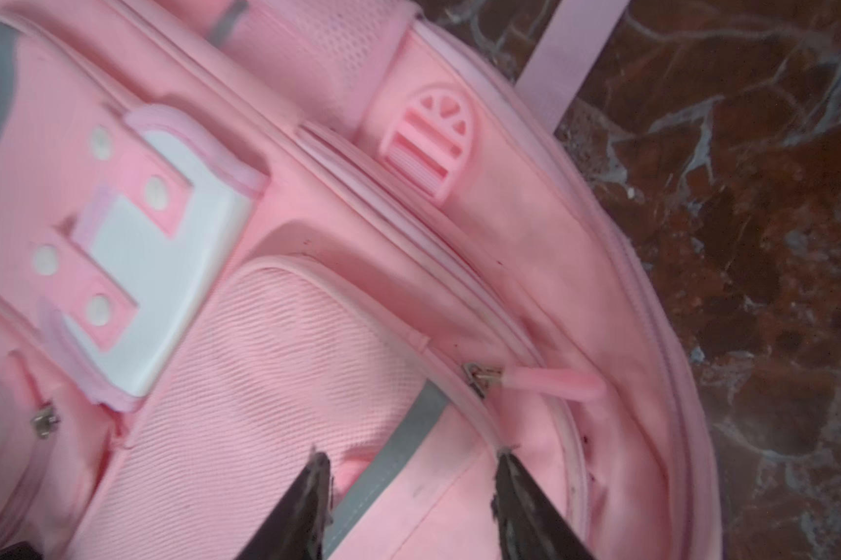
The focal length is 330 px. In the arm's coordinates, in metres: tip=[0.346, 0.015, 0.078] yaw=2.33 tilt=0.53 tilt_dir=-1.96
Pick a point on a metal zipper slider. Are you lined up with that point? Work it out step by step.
Metal zipper slider: pixel (44, 422)
Spot straight below the gripper: (424, 441)
Error right in the image ≈ -0.177 m
Error up in the image ≈ -0.010 m (as if seen from straight overhead; perspective puts the point's pixel above the landing spot)
Image right, in the arm's axes = (cos(yaw), sin(yaw)) = (cos(2.33), sin(2.33)) = (-0.688, 0.725)
Image up, in the arm's axes = (-sin(yaw), cos(yaw)) = (-0.725, -0.688)
Move = error right × image right + error up × image up = -0.177 × (-0.688, 0.725) + (-0.010) × (-0.725, -0.688) = (0.129, -0.121) m
Goal = tip + move = (0.346, 0.015) + (0.129, -0.121) = (0.475, -0.106) m
Distance to move = √(0.129² + (-0.121)²) = 0.177 m
Lined up (within 0.02 m)? 0.177 ≥ 0.02, so no
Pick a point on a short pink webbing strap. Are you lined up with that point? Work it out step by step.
Short pink webbing strap: pixel (593, 3)
Spot straight below the gripper: (424, 441)
Error right in the image ≈ 0.067 m
Error up in the image ≈ 0.168 m
Image right, in the arm's axes = (cos(yaw), sin(yaw)) = (cos(2.33), sin(2.33)) = (-0.688, 0.725)
Image up, in the arm's axes = (-sin(yaw), cos(yaw)) = (-0.725, -0.688)
Move = error right × image right + error up × image up = 0.067 × (-0.688, 0.725) + 0.168 × (-0.725, -0.688) = (-0.168, -0.067) m
Goal = tip + move = (0.346, 0.015) + (-0.168, -0.067) = (0.178, -0.052) m
Distance to move = √((-0.168)² + (-0.067)²) = 0.181 m
Lined up (within 0.02 m)? 0.181 ≥ 0.02, so no
